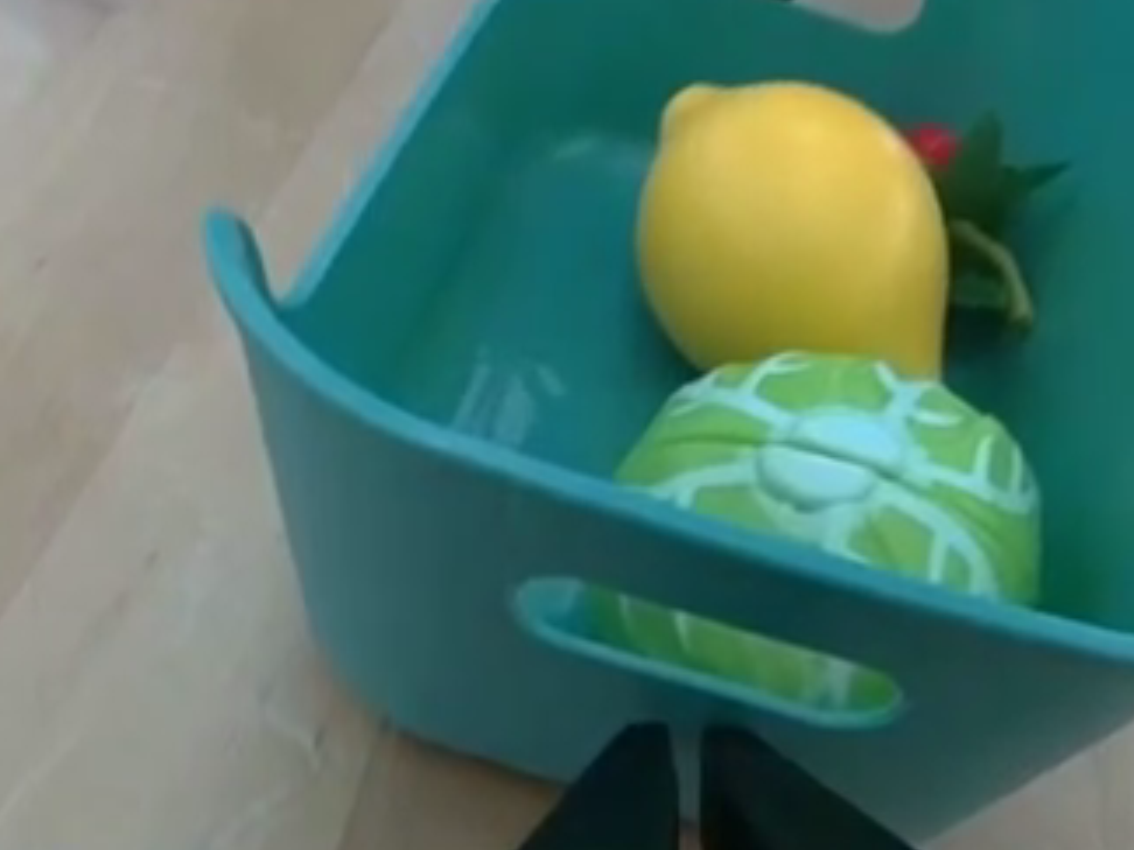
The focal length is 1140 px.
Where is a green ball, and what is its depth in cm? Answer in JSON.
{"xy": [831, 452], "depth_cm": 11.6}
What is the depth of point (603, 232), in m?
0.196
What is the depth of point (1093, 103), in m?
0.173
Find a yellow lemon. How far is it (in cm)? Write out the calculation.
Location: (789, 215)
Edges: (638, 223), (943, 233)
Span in pixels = sqrt((943 - 638)^2 + (233 - 223)^2) = 305 px
Physical span: about 4.2 cm
Distance = focal length * physical span / span in pixels = 1140 * 4.2 / 305 = 15.7 cm
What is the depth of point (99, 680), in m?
0.130
